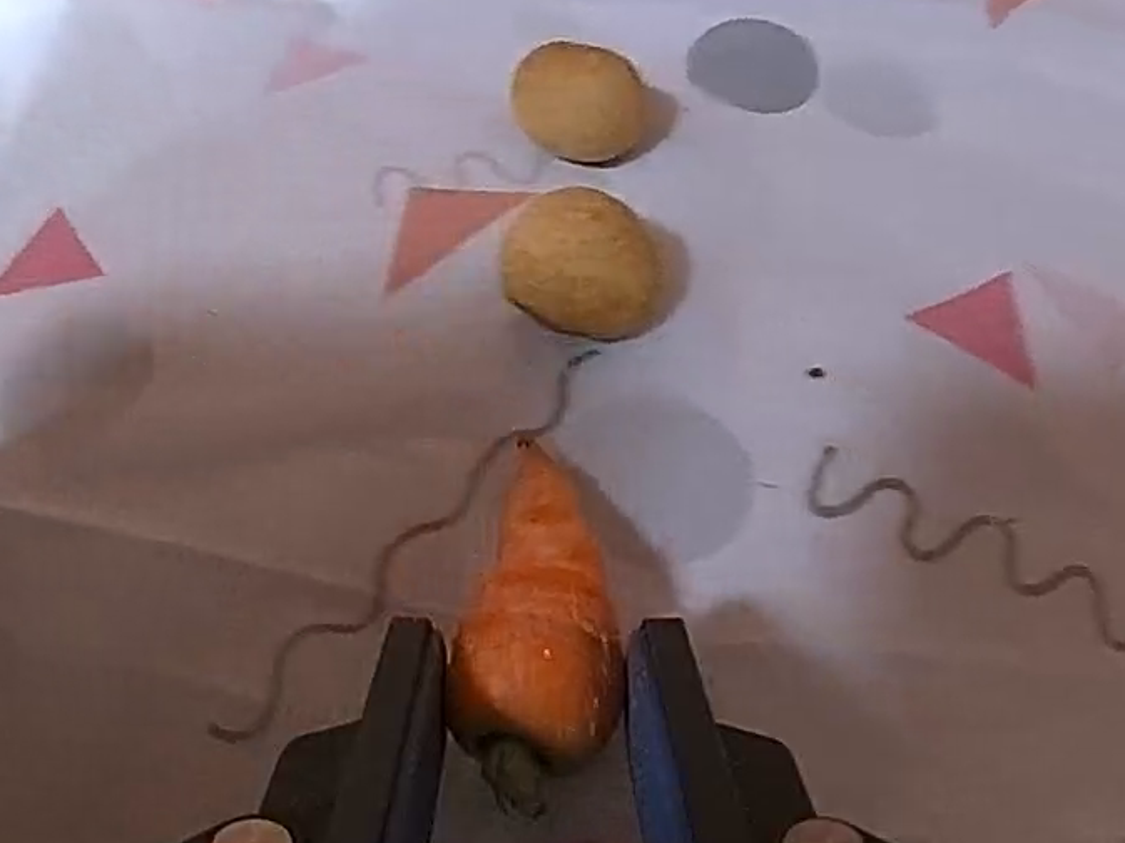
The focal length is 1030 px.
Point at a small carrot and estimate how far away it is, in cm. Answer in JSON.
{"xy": [532, 681], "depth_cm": 10.9}
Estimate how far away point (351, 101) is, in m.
0.227
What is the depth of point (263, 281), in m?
0.190
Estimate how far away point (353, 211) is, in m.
0.203
